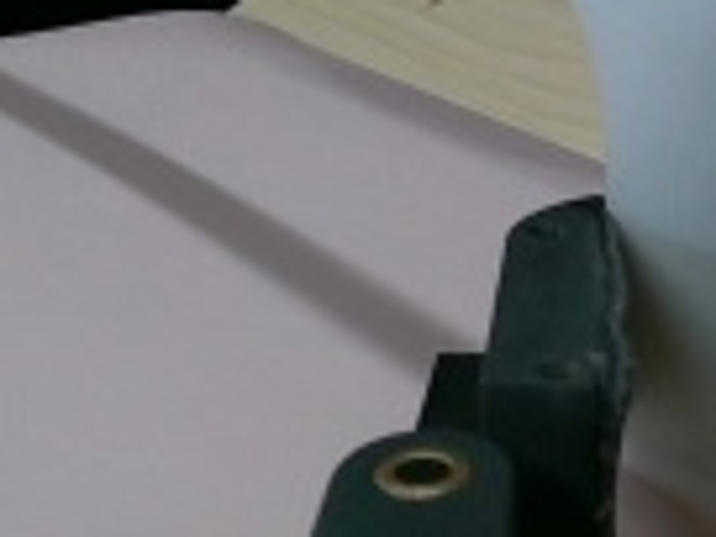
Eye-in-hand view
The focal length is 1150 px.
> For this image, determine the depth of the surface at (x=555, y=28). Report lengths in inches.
19.6in
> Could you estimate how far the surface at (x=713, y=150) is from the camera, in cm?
8.5cm
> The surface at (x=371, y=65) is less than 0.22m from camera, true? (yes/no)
No
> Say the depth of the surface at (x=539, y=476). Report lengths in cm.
7.3cm
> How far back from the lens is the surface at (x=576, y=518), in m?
0.073m
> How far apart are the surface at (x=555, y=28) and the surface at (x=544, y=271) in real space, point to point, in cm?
43.3cm
